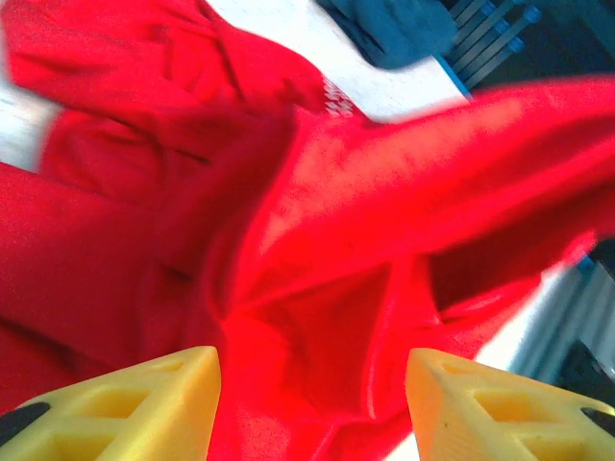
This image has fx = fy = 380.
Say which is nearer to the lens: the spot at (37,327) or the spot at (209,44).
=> The spot at (37,327).
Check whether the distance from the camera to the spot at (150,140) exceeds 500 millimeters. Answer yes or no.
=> No.
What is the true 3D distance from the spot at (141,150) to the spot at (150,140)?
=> Approximately 9 millimeters.
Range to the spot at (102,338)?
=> Approximately 186 millimeters.
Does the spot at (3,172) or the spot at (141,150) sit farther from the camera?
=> The spot at (141,150).
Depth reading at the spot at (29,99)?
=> Approximately 257 millimeters.
